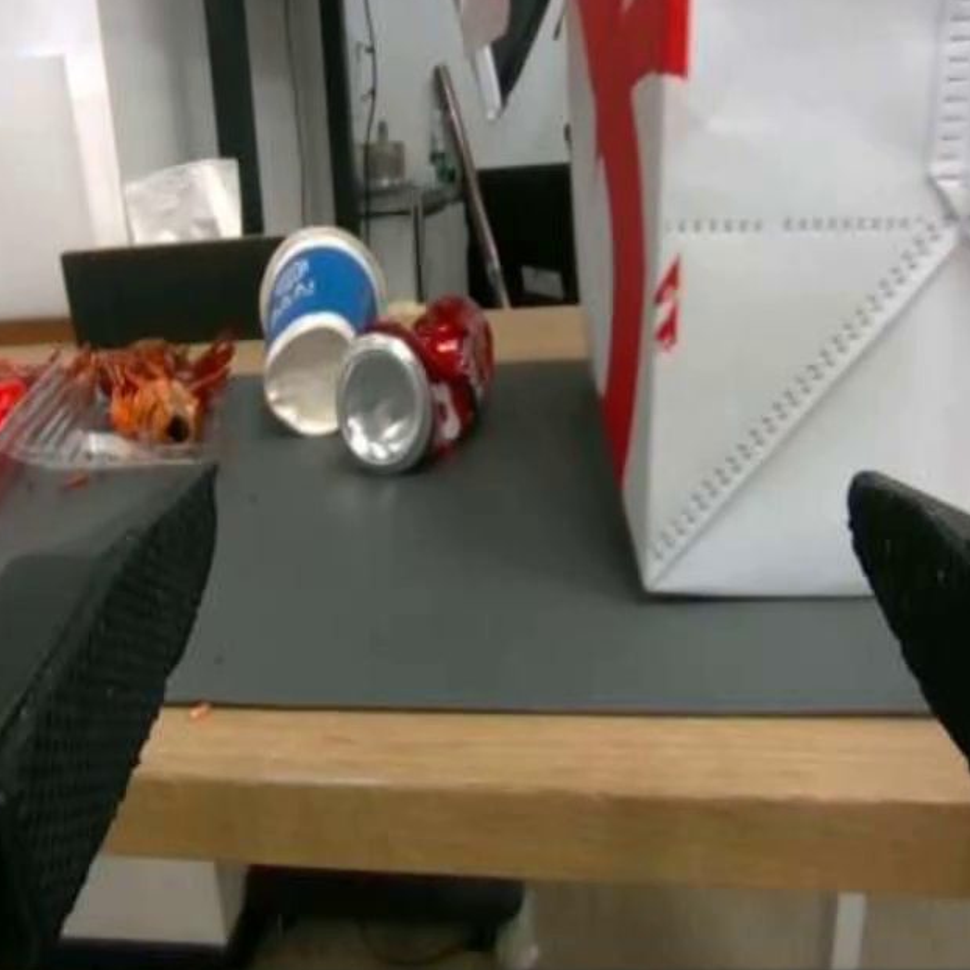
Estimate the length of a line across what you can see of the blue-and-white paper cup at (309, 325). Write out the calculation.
Physical size ≈ 13.1 cm
Opposite edges: (275, 415), (345, 233)
Apparent size = √((345 − 275)² + (415 − 233)²) = 195 px
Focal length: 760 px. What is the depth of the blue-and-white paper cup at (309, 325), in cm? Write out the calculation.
Depth = focal length × physical size / apparent size = 760 × 13.1 / 195 = 51.1 cm
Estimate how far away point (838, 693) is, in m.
0.208
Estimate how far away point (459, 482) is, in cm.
37.7
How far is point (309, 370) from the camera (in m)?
0.460
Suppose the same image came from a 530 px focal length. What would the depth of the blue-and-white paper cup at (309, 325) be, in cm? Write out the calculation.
Depth = focal length × physical size / apparent size = 530 × 13.1 / 195 = 35.6 cm
